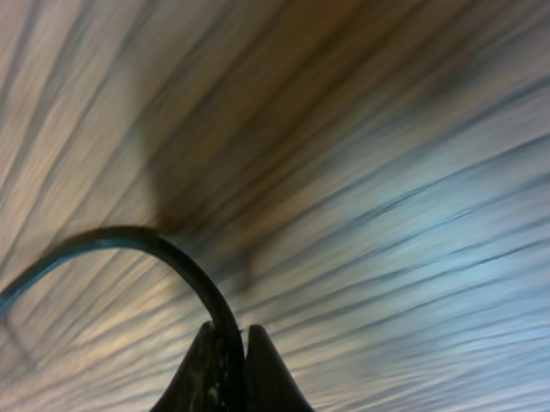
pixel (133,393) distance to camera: 153 mm.
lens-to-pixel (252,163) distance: 81 mm.
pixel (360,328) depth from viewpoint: 106 mm.
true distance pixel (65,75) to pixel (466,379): 129 mm.
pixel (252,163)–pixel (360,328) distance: 57 mm.
